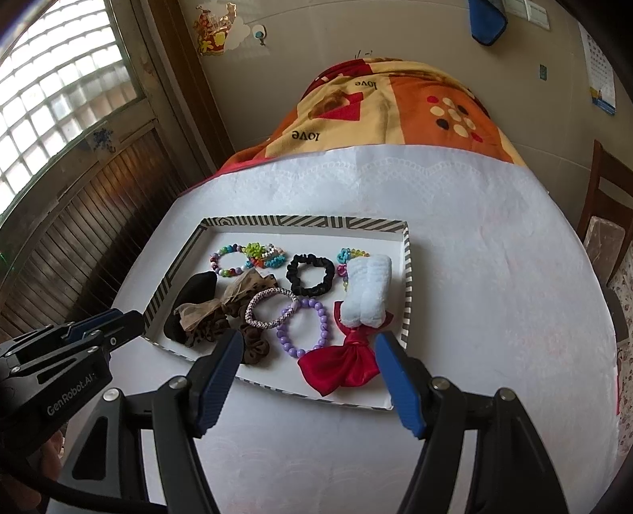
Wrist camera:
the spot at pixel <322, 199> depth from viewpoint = 14.7 in
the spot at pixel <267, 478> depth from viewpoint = 6.3 in
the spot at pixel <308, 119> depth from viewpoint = 18.2 in
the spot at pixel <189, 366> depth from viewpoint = 9.9 in
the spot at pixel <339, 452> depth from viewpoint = 6.8 in
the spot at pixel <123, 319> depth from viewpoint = 5.0 in
